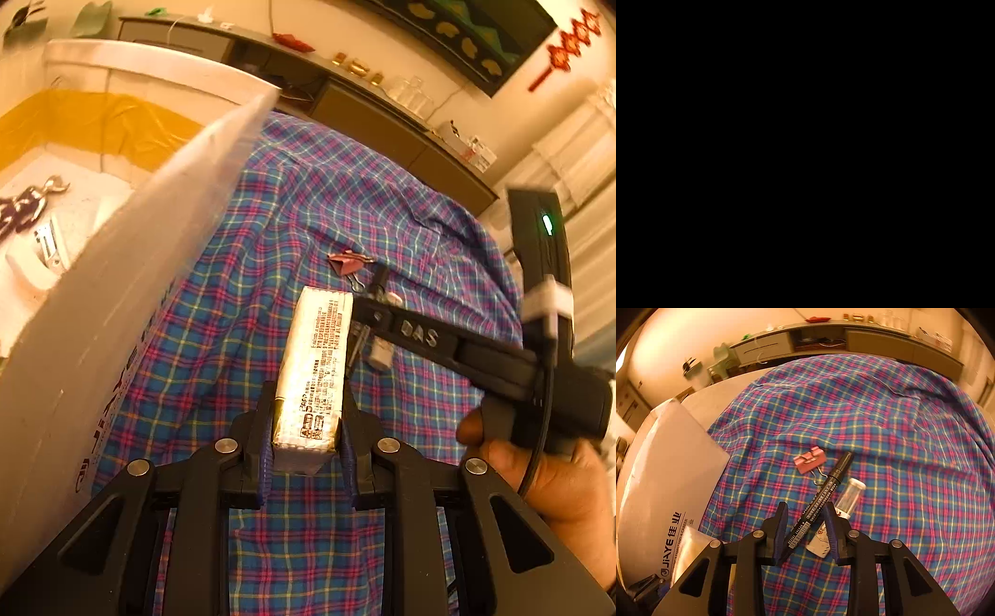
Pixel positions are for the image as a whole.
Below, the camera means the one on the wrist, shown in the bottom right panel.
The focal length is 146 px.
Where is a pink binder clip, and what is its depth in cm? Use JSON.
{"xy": [810, 459], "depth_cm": 15.7}
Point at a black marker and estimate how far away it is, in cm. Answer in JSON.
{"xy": [820, 497], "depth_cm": 13.2}
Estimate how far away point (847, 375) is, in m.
0.182
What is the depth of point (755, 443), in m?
0.180
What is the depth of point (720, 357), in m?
1.210
